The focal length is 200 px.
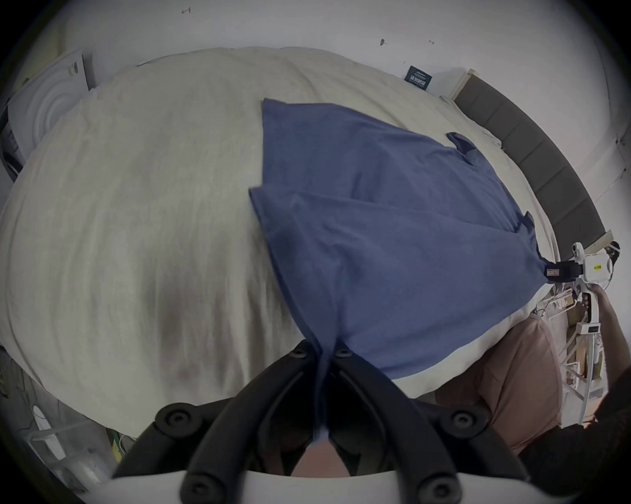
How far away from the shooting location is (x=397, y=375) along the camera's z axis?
5.28 inches

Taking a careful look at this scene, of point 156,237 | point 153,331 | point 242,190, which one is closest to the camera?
point 153,331

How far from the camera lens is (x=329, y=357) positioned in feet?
0.28

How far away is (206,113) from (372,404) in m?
0.32

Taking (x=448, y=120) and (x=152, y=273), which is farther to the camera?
(x=448, y=120)

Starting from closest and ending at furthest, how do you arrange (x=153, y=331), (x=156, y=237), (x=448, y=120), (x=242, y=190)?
(x=153, y=331)
(x=156, y=237)
(x=242, y=190)
(x=448, y=120)

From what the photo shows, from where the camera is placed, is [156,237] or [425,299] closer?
[156,237]

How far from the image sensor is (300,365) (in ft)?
0.26

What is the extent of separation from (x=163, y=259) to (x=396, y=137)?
12.96 inches

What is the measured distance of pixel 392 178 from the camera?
8.35 inches

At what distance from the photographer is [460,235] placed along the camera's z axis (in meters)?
0.20

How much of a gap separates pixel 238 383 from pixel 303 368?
0.06 meters

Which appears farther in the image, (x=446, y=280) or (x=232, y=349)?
(x=446, y=280)

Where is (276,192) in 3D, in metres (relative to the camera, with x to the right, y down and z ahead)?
(-0.033, -0.050, 0.158)

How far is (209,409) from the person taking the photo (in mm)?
49

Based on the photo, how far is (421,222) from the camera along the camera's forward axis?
191 mm

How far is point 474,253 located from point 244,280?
0.876 feet

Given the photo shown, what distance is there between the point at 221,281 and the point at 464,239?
27.0 cm

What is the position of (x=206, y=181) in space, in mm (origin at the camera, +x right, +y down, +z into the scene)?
(-95, -62, 149)

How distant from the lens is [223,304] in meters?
0.12

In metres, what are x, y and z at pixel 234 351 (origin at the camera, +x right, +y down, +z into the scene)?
(-0.052, 0.064, 0.108)

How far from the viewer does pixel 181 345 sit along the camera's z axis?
3.87 inches

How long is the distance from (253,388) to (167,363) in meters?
0.08
